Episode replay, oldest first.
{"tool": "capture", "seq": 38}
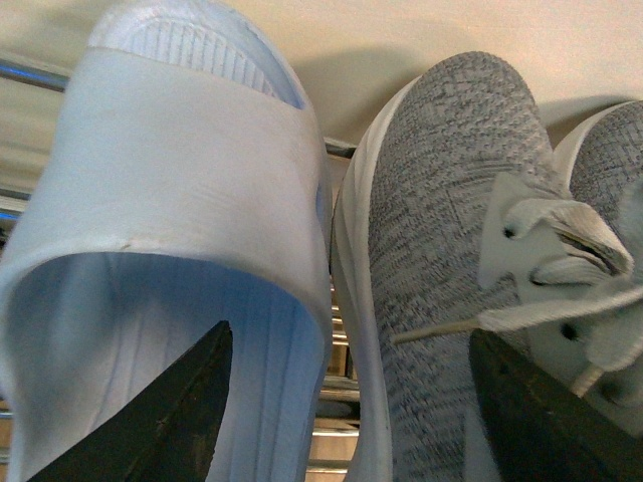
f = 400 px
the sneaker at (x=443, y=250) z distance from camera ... 11.9 cm.
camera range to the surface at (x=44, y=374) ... 10.2 cm.
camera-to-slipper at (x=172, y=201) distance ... 9.0 cm.
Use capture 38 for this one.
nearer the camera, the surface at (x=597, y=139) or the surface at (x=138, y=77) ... The surface at (x=138, y=77).
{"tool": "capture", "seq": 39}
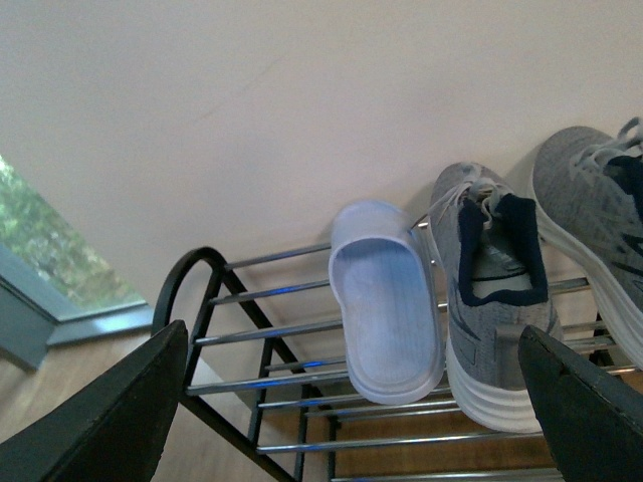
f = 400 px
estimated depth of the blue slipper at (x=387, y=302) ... 38.1 cm.
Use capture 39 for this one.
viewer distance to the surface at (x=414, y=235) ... 38.3 cm.
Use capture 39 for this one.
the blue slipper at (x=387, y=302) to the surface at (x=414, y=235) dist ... 6.9 cm.
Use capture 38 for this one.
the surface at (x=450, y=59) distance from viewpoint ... 15.9 cm.
